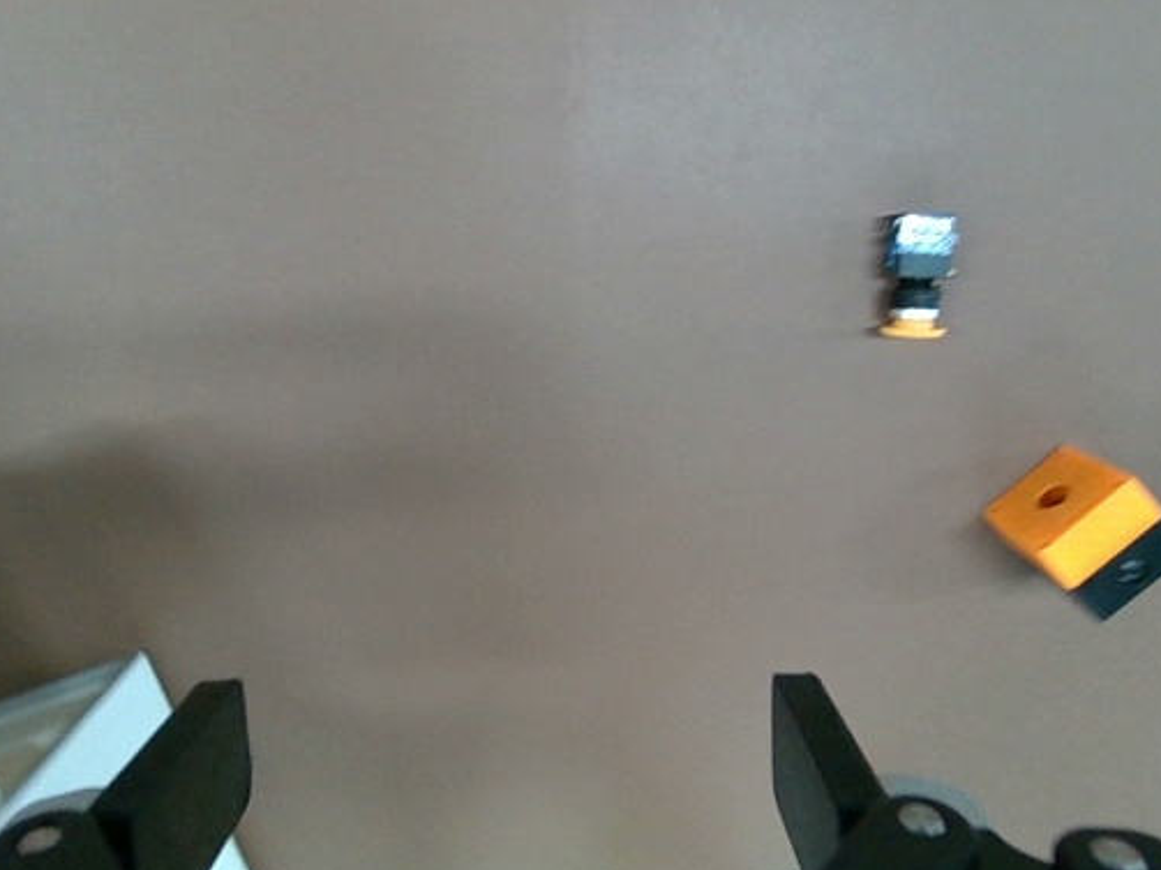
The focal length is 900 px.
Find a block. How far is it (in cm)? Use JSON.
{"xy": [1079, 515], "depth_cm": 53.9}
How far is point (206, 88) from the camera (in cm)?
54.2
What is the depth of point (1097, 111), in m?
0.556
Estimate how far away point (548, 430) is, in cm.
58.9
